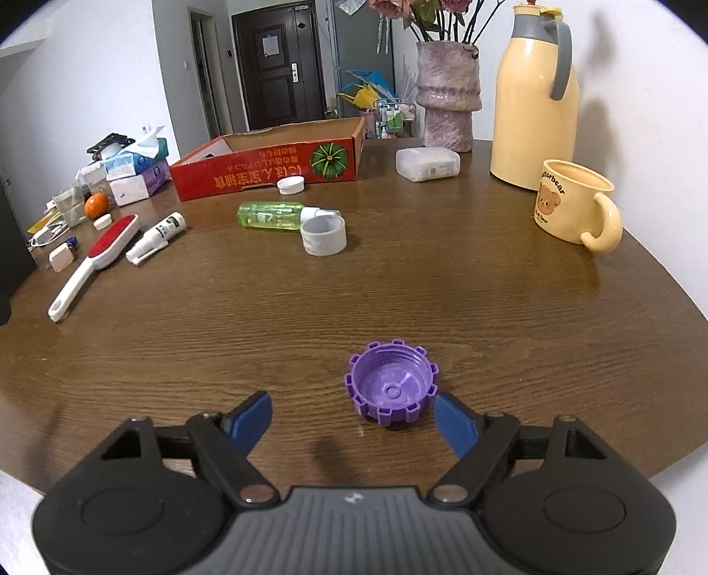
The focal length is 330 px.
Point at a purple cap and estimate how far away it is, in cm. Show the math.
Pixel: (392, 382)
Edges: (346, 388), (437, 378)
Size in pixels = sqrt((437 - 346)**2 + (388 - 378)**2) = 92 px
Actual size ~ 5.4 cm
Depth = focal length * actual size / size in pixels = 330 * 5.4 / 92 = 19.4 cm
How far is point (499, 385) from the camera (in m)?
0.205
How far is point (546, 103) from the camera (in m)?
0.341
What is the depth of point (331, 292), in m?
0.289
